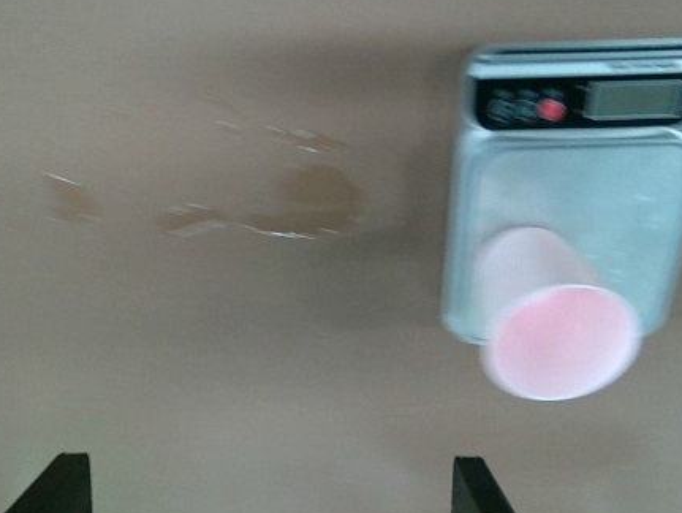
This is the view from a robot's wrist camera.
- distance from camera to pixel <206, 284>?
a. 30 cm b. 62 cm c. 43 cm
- c
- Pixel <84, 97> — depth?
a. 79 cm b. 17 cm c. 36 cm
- c
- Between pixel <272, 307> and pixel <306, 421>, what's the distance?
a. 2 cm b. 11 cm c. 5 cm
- b
